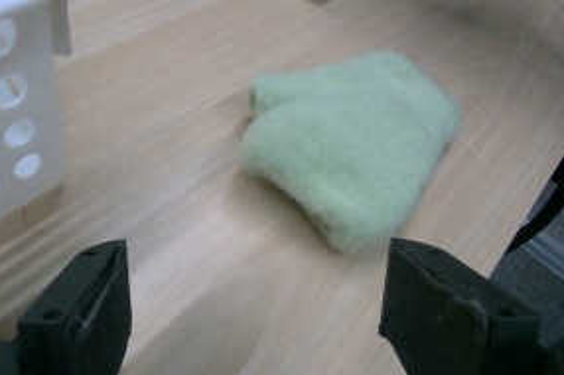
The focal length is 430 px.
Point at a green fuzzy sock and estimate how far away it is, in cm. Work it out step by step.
Pixel: (352, 133)
Endpoints: (282, 75), (418, 195)
Size in the image = sqrt((418 - 282)**2 + (195 - 75)**2) = 181 px
Real size ~ 7.5 cm
Depth = focal length * real size / size in the image = 430 * 7.5 / 181 = 17.8 cm
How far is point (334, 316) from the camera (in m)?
0.153
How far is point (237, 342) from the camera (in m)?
0.140
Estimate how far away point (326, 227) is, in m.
0.158
